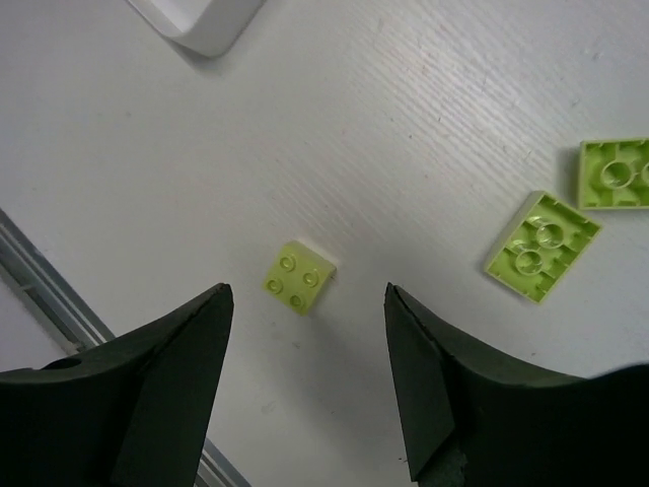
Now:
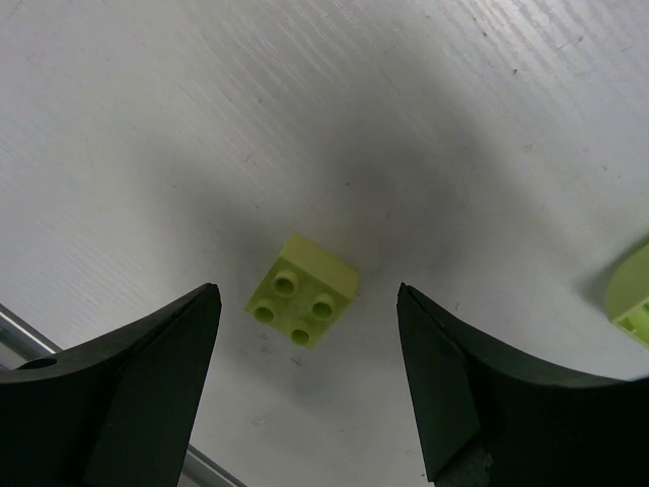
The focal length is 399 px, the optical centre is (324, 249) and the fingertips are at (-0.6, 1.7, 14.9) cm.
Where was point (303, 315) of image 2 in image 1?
[298, 288]
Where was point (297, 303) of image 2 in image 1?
[294, 278]
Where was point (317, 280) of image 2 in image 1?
[306, 261]
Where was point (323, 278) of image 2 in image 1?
[310, 261]
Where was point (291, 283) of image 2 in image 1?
[290, 261]
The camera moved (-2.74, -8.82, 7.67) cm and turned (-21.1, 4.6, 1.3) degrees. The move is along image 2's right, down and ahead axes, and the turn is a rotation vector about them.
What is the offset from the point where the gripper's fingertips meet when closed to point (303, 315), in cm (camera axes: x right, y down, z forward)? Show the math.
Same point in image 1: (298, 288)
Lens distortion: small
Without the rotation = (298, 288) rotated by (21.1, -4.6, -1.3) degrees = (263, 139)
Disparity in y = 139 − 315 = -176 px
Pixels from centre = 139 − 249 = -110 px
Depth = (focal length × move down − pixels from centre × move ahead) ÷ disparity = (399 × (-8.82) − (-110) × 7.67) ÷ (-176) = (-3519.18 − (-843.7)) ÷ (-176) = -2675.48 ÷ (-176) = 15.2 cm
Right of the camera = (x − centre x) × depth ÷ focal length = (303 − 324) × 15.2 ÷ 399 = -0.8 cm
Down from the camera = (y − centre y) × depth ÷ focal length = (315 − 249) × 15.2 ÷ 399 = 2.5 cm
Offset = (right, down, depth) − fingertips = (-0.8, 2.5, 15.2) − (-0.6, 1.7, 14.9) = (-0.2, 0.8, 0.3) cm
Would closing now pinch that exact spot? yes
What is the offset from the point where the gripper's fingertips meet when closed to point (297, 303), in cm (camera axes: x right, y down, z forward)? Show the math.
Same point in image 1: (294, 278)
Lens distortion: small
Without the rotation = (294, 278) rotated by (21.1, -4.6, -1.3) degrees = (258, 128)
Disparity in y = 128 − 303 = -175 px
Pixels from centre = 128 − 249 = -121 px
Depth = (focal length × move down − pixels from centre × move ahead) ÷ disparity = (399 × (-8.82) − (-121) × 7.67) ÷ (-175) = (-3519.18 − (-928.07)) ÷ (-175) = -2591.11 ÷ (-175) = 14.8 cm
Right of the camera = (x − centre x) × depth ÷ focal length = (297 − 324) × 14.8 ÷ 399 = -1.0 cm
Down from the camera = (y − centre y) × depth ÷ focal length = (303 − 249) × 14.8 ÷ 399 = 2.0 cm
Offset = (right, down, depth) − fingertips = (-1.0, 2.0, 14.8) − (-0.6, 1.7, 14.9) = (-0.4, 0.3, -0.1) cm
Would closing now pinch that exact spot? yes
